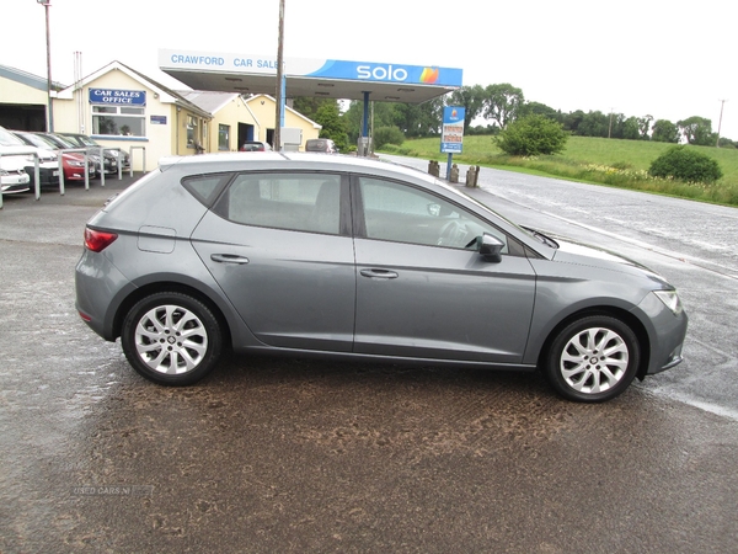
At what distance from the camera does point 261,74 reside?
26844 millimetres

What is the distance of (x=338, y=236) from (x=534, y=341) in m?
1.55

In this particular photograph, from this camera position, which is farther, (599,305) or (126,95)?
(126,95)

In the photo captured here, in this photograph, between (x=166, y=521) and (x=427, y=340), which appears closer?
(x=166, y=521)

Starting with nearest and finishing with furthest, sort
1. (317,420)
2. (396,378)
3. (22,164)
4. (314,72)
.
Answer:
1. (317,420)
2. (396,378)
3. (22,164)
4. (314,72)

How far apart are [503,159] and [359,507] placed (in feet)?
219

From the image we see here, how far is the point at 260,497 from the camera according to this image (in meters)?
3.19

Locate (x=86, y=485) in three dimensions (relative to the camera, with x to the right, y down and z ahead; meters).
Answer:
(-1.42, 1.05, 3.22)

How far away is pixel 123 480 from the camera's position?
3.29 metres

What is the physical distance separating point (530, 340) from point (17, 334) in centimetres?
424

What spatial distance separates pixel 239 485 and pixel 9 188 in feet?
47.5

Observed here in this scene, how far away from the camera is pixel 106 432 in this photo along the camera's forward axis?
380cm

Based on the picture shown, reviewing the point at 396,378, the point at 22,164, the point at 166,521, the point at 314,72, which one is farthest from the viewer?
the point at 314,72

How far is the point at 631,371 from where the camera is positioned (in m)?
4.54

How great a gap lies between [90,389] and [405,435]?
221 centimetres

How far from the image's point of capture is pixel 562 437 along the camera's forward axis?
4.04 m

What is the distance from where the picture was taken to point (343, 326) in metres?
4.42

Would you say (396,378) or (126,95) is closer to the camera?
(396,378)

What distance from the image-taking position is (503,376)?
509 centimetres

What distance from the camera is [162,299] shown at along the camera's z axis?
4.40 metres

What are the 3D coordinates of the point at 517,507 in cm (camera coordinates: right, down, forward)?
(74, 116, 321)

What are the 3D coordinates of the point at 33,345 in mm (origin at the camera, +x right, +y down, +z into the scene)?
(-2732, 556, 5211)

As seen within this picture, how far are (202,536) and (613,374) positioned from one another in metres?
3.04
